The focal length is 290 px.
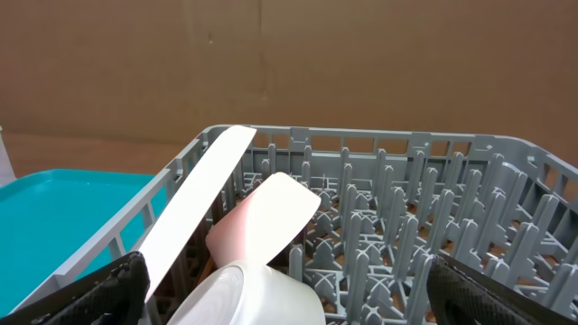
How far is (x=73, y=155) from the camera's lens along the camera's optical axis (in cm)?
63.2

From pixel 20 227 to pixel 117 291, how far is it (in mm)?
463

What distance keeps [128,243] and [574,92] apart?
741 millimetres

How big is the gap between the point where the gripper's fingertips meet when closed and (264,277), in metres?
0.082

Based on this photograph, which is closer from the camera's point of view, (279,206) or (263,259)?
(263,259)

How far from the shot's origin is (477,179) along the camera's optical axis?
0.358 metres

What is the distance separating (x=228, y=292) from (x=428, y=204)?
11.93 inches

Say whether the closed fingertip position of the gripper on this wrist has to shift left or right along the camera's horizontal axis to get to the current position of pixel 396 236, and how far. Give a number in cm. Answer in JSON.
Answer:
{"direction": "right", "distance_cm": 13.2}

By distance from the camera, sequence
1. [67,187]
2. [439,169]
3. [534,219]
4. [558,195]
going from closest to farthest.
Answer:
[534,219] → [558,195] → [439,169] → [67,187]

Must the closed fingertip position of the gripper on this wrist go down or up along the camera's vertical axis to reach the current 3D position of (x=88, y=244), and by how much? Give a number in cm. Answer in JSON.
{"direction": "down", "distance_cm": 3.0}

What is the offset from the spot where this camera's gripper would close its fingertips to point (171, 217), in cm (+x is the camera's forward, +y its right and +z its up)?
(8.8, -7.2, 0.0)

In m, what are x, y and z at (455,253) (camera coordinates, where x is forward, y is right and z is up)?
(0.282, 0.164, -0.089)

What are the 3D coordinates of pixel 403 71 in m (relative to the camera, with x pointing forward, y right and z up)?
(0.525, 0.210, 0.161)

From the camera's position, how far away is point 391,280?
11.85 inches

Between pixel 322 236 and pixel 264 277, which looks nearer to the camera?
pixel 264 277

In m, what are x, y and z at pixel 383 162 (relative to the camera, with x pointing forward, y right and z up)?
(0.420, 0.139, -0.002)

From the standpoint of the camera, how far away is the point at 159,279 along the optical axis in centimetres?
16.5

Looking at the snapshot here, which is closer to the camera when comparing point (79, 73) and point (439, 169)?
point (439, 169)

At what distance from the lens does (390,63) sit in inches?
20.58

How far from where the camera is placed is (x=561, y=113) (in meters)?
0.513

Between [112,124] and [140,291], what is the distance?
713 mm

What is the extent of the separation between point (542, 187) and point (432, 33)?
0.946 feet

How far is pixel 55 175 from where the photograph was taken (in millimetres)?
513

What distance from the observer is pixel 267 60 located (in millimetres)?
556

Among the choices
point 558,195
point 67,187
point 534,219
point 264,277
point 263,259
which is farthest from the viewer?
point 67,187

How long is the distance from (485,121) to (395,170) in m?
0.232

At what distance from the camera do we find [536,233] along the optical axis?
0.848ft
